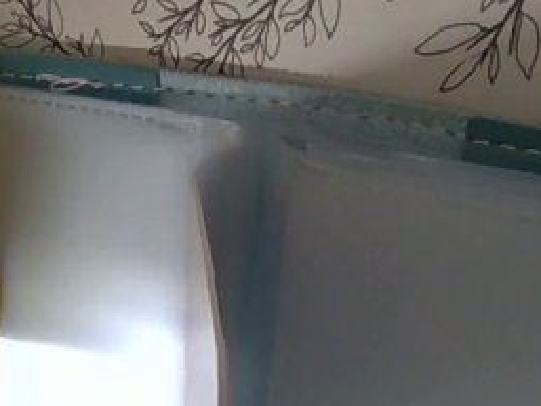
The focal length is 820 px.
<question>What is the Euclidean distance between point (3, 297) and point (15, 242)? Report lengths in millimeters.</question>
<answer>11 mm</answer>
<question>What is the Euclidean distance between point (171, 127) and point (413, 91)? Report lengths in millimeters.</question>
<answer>33 mm</answer>
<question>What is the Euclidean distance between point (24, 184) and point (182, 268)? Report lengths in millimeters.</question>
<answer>29 mm</answer>
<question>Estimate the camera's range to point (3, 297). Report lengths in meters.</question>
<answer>0.133 m</answer>
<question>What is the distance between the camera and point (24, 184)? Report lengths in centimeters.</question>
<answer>12.6 cm</answer>
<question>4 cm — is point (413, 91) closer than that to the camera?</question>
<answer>no</answer>
